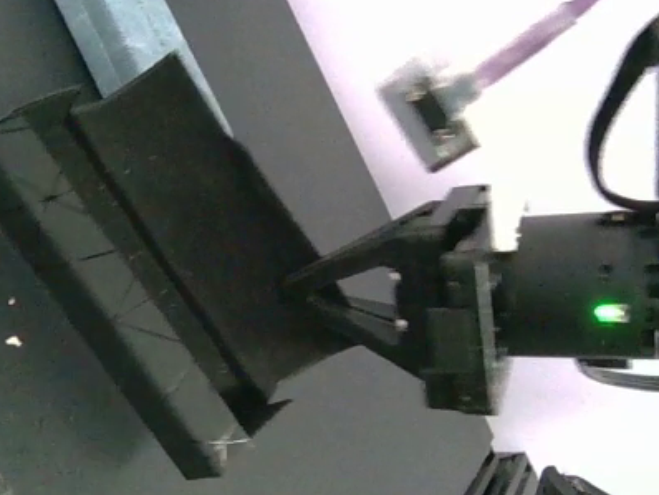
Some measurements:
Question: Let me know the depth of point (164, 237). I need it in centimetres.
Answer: The depth is 27 cm.

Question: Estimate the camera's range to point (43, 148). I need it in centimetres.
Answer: It's roughly 24 cm from the lens.

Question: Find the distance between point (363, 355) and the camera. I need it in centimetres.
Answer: It's about 51 cm away.

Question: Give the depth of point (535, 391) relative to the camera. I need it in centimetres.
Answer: The camera is 72 cm from point (535, 391).

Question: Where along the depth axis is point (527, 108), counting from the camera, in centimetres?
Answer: 69 cm or so.

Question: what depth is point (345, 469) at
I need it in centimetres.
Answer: Looks like 42 cm.

